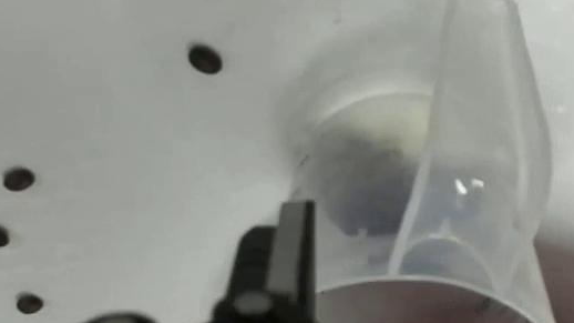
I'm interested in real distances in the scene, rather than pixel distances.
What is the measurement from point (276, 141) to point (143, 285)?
91 mm

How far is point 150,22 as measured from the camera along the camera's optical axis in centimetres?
24.4

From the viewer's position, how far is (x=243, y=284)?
0.132m

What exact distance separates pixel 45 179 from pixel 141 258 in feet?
0.152

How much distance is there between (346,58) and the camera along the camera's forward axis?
0.244m

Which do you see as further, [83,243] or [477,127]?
[83,243]

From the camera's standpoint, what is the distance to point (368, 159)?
259mm

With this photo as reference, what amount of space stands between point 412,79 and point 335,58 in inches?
0.97

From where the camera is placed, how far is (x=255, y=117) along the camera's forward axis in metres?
0.261

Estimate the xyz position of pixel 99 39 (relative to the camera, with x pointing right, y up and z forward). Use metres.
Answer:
(-0.056, 0.037, 0.250)

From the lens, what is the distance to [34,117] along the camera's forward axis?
0.888 ft

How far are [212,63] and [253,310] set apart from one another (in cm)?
14.3

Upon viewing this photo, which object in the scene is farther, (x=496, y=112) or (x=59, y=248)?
(x=59, y=248)

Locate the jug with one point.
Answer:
(495, 193)

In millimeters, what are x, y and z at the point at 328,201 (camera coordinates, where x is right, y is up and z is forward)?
(13, -12, 251)

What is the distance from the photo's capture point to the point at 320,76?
0.249m

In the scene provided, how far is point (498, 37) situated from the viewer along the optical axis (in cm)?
23.2
